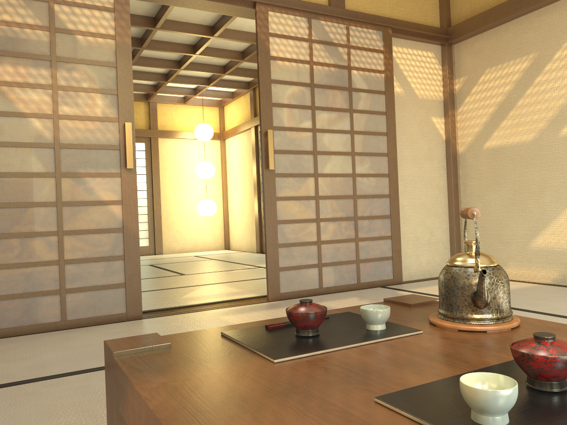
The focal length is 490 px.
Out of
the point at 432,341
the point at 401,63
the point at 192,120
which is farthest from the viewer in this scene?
the point at 192,120

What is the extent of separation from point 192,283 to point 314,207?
1.70 metres

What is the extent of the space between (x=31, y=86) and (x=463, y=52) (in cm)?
373

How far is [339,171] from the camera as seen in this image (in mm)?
4041

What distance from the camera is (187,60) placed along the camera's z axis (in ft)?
23.1

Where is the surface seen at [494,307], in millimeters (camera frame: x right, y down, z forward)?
(508, 228, 1180)

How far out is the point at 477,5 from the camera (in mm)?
4468

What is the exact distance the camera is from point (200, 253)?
357 inches

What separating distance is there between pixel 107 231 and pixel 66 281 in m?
0.39

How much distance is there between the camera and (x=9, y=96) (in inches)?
115

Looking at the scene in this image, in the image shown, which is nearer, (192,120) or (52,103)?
(52,103)

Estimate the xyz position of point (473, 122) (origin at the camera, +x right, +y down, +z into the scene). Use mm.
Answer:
(1777, -846, 4588)

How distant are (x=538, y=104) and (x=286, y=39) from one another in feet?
6.96

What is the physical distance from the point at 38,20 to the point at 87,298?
1742 mm

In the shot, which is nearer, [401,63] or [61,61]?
[61,61]

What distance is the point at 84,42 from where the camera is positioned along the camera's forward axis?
313cm

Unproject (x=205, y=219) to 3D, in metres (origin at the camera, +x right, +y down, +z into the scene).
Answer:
(-1.56, 0.14, 9.77)

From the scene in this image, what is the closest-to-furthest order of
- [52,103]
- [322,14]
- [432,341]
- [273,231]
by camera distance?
[432,341], [52,103], [273,231], [322,14]

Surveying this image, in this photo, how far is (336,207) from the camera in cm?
402

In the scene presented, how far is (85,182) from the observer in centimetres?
311

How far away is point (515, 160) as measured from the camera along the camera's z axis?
13.8ft

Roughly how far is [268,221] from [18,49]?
1.96m

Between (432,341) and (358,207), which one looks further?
(358,207)
